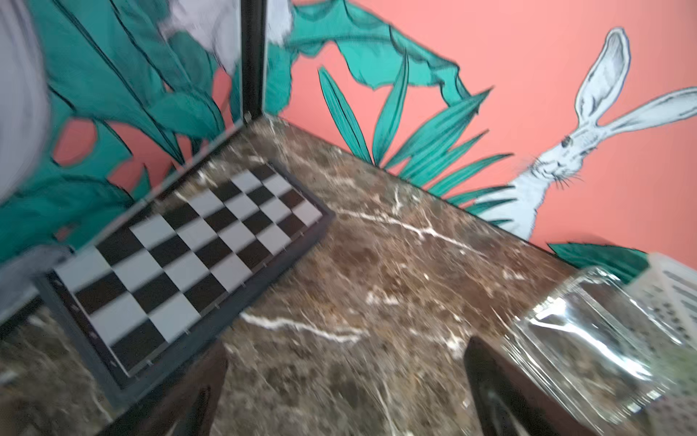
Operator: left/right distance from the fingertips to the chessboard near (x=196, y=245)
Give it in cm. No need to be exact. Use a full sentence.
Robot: The horizontal offset in the image from the tool tip to the chessboard near (x=196, y=245) is 15 centimeters left.
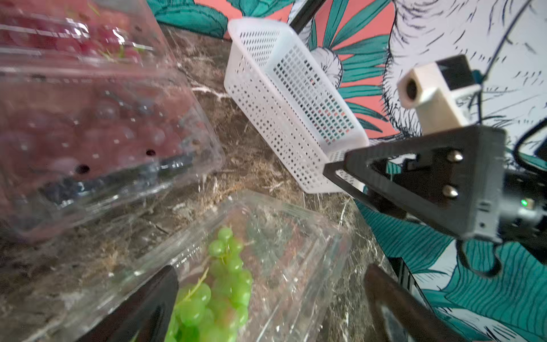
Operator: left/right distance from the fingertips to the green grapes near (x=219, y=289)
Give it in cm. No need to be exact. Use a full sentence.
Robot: The horizontal offset in the image from the tool tip to the green grapes near (x=219, y=289) is 5 centimeters left.
